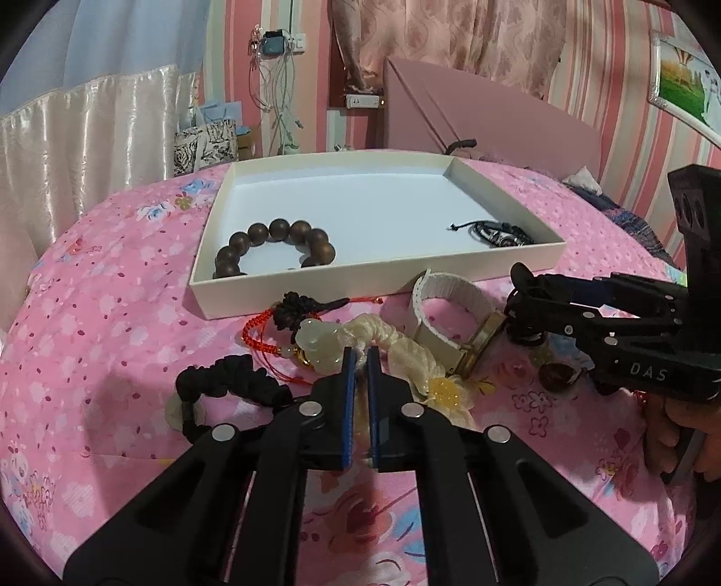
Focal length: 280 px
**Question:** need distance the white-strapped watch at pixel (451, 311) to the pale jade pendant at pixel (316, 343)
(in inches) No need to be exact. Just the number.
**Answer:** 4

**Question:** Order the pink headboard at pixel (496, 117) and the white-strapped watch at pixel (451, 311) by distance to the camera: which is closest?
**Answer:** white-strapped watch

**Question:** how far away is the pale jade pendant at pixel (316, 343) from the camera in this shot
(in inches) No need to be exact. Just the number.
**Answer:** 5

**Question:** Check: the white tray at pixel (374, 289) nearer than 9.9 inches to camera? Return a boolean.
**Answer:** True

**Question:** quick q: the surface at (247, 116) farther from cam than the surface at (240, 405)? Return a boolean.
**Answer:** True

**Question:** I'm checking: the surface at (301, 127) further than 60 inches from the camera? Return a boolean.
**Answer:** False

**Question:** Quick sanity check: the surface at (324, 189) more than 9 inches out from the camera? Return a boolean.
**Answer:** True

**Question:** How far back from the lens is the surface at (368, 281)? (in inches) No need to be exact. Just the number.
**Answer:** 7

